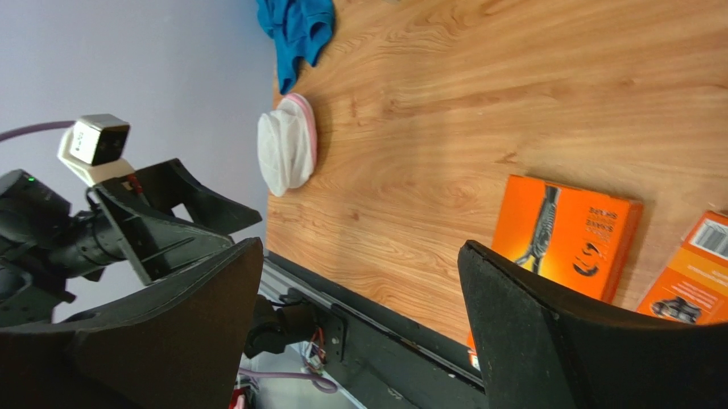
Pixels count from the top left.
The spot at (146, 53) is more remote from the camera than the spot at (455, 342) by 30.2 centimetres.
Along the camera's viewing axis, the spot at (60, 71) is 65.0 centimetres out.
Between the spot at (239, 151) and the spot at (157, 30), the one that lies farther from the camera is the spot at (239, 151).
